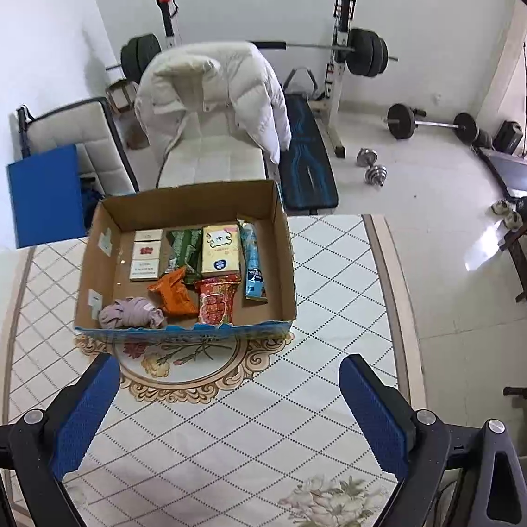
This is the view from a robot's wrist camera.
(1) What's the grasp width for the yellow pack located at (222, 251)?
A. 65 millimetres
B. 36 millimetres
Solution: A.
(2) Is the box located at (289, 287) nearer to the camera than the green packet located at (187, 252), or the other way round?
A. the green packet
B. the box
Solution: B.
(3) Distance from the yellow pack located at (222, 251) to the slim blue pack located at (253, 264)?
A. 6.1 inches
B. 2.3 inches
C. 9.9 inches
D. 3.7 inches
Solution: B.
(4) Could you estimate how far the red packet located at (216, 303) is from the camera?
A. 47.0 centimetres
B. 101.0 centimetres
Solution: A.
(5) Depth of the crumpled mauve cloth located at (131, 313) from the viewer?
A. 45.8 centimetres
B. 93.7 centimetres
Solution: A.
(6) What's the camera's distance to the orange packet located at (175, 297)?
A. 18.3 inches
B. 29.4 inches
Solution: A.
